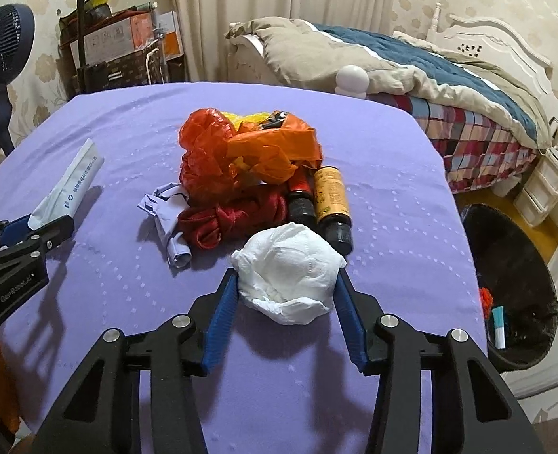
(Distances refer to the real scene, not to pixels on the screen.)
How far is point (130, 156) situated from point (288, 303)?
9.43 inches

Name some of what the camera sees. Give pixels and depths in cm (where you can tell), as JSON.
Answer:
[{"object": "crumpled white tissue", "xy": [290, 271], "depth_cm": 10.8}, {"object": "black trash bin", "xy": [515, 283]}, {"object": "bed", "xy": [424, 77], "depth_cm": 41.0}, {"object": "crumpled purple paper", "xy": [166, 216], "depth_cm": 15.0}, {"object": "red wrapper", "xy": [230, 216], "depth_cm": 14.7}]

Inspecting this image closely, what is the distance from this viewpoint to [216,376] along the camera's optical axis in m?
0.11

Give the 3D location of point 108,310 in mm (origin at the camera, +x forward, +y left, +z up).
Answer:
(123, 110, -55)

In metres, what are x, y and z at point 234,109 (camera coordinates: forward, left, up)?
(0.300, 0.061, 0.158)

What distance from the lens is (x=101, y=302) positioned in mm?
126

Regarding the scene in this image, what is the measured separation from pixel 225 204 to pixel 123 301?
95 mm

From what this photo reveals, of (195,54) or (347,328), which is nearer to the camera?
(347,328)

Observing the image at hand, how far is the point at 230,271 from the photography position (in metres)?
0.11

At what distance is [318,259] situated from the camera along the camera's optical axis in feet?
0.36

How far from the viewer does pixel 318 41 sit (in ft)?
1.92

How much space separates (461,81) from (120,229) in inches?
35.70

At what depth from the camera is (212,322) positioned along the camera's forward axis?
79mm

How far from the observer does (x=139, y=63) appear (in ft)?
2.55

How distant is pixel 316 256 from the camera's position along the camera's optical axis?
4.30 inches

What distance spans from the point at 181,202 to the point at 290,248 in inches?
3.69

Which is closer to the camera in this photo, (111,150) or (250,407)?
(250,407)

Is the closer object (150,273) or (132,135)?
(150,273)
